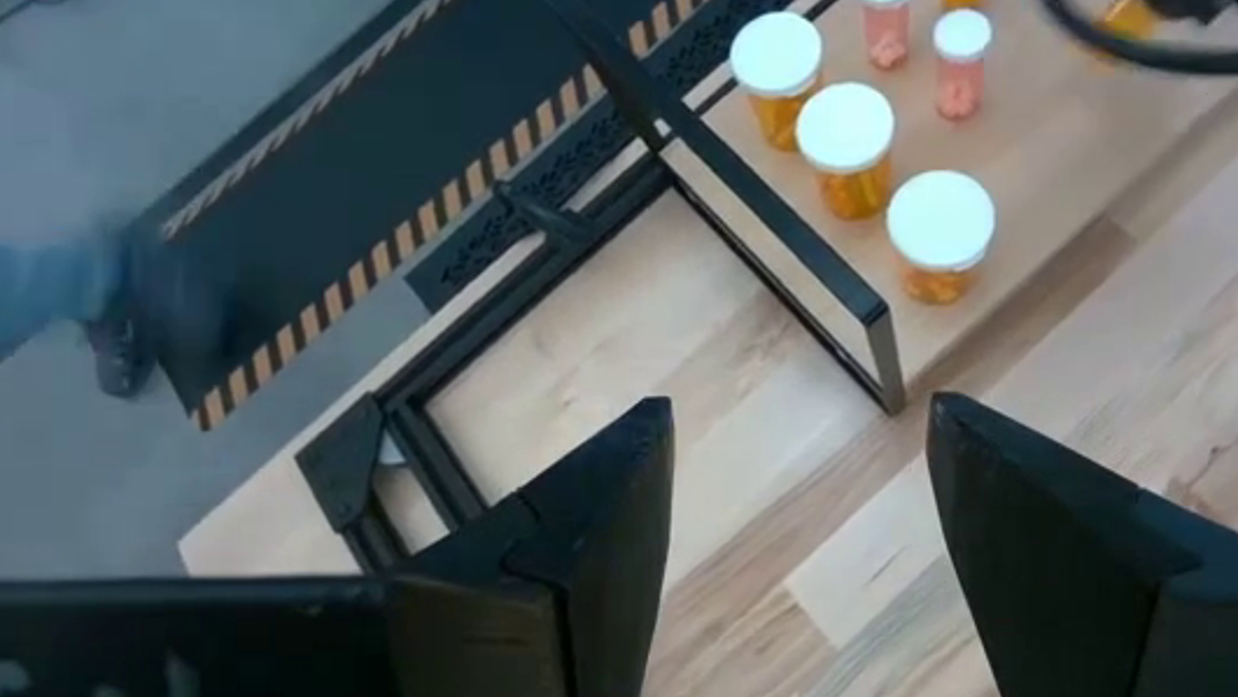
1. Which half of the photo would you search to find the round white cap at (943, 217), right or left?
right
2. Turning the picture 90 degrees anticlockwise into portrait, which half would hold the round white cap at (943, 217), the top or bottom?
top
